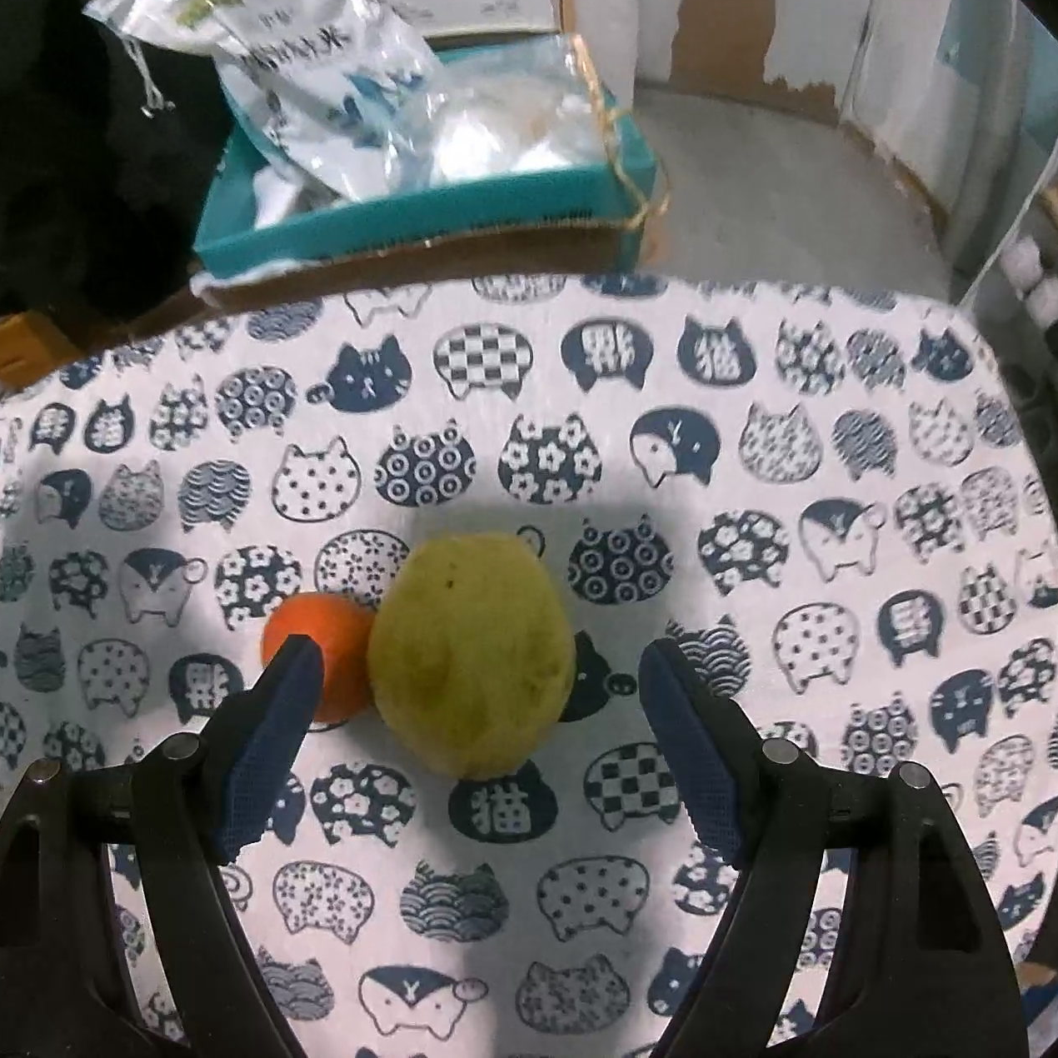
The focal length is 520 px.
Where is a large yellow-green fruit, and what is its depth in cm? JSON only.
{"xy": [473, 651], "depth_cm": 12.9}
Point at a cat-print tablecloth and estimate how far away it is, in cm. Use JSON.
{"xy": [669, 809], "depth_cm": 15.7}
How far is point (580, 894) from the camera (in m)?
0.147
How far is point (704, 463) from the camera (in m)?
0.199
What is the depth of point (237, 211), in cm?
35.5
